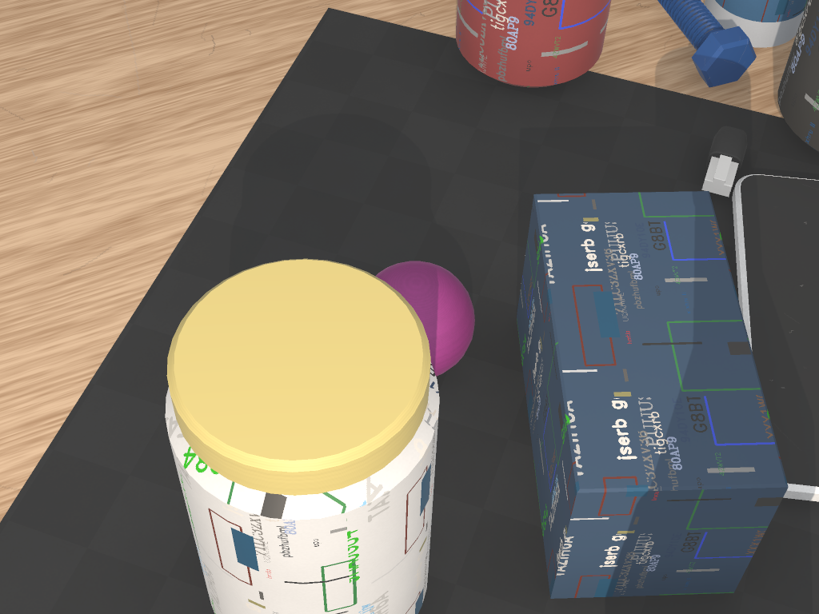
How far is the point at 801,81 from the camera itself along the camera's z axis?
522 millimetres

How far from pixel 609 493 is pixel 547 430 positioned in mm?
55

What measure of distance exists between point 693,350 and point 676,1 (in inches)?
10.00

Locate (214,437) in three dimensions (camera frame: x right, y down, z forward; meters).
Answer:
(-0.047, 0.031, 0.292)

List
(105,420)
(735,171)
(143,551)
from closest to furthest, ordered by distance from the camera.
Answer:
(143,551) < (105,420) < (735,171)

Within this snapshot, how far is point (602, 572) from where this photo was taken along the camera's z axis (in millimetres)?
389

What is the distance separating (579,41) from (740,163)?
89 mm

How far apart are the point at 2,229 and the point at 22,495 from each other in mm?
129

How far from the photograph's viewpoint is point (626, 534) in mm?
370

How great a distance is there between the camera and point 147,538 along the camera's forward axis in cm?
41.5

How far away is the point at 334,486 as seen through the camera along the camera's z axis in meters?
0.30

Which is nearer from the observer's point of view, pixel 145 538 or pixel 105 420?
pixel 145 538

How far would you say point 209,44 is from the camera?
577 mm

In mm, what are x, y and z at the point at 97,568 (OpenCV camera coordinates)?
(-104, 87, 408)

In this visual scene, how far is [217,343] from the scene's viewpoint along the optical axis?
1.014ft

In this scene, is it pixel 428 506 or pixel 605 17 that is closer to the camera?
pixel 428 506

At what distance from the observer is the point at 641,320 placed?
38.7 cm
